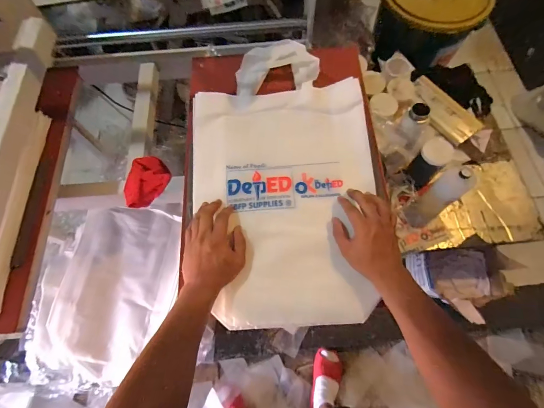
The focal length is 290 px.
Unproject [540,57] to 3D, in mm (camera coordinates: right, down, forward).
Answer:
(1406, -770, 1524)

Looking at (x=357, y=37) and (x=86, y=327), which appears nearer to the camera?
(x=86, y=327)

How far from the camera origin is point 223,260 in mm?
484

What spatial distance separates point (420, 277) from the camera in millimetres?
1131

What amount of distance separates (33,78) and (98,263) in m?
0.531

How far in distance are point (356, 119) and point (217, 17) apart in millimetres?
724

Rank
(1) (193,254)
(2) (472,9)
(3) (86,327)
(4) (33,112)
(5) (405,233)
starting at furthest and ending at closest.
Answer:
(2) (472,9), (5) (405,233), (3) (86,327), (4) (33,112), (1) (193,254)

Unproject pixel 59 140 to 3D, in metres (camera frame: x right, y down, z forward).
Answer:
(-0.475, -0.141, 0.649)

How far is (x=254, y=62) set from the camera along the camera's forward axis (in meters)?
0.666

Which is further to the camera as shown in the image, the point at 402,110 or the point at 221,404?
the point at 221,404

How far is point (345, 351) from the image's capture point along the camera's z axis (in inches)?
50.71

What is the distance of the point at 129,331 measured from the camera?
2.585 feet

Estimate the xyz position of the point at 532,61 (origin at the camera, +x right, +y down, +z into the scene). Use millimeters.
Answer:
(1400, -768, 1565)

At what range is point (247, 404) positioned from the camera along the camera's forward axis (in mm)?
1212

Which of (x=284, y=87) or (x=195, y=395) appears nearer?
(x=284, y=87)

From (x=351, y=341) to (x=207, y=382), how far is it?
0.655 metres

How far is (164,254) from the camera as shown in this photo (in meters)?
0.850

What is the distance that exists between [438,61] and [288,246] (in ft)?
4.023

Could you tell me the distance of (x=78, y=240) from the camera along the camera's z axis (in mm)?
946

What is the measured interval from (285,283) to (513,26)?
212.4 cm

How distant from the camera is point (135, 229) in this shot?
0.888m

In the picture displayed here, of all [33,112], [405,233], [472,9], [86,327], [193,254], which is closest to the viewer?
[193,254]

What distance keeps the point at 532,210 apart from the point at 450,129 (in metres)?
0.391
